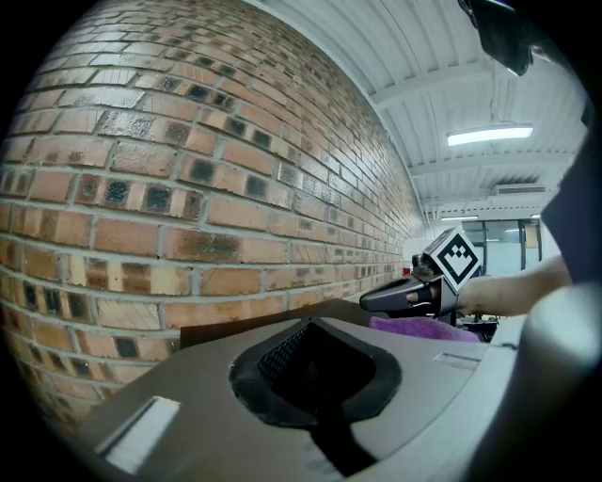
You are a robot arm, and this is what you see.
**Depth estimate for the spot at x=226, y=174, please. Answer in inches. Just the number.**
9.0

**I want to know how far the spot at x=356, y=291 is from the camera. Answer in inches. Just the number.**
21.1

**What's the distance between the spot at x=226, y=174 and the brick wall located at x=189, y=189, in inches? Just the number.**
2.8

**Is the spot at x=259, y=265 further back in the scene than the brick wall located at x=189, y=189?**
Yes

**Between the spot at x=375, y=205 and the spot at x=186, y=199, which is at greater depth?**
spot at x=375, y=205

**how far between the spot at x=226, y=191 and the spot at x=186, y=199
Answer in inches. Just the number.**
2.7

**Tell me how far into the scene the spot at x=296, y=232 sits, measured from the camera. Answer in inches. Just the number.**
13.3

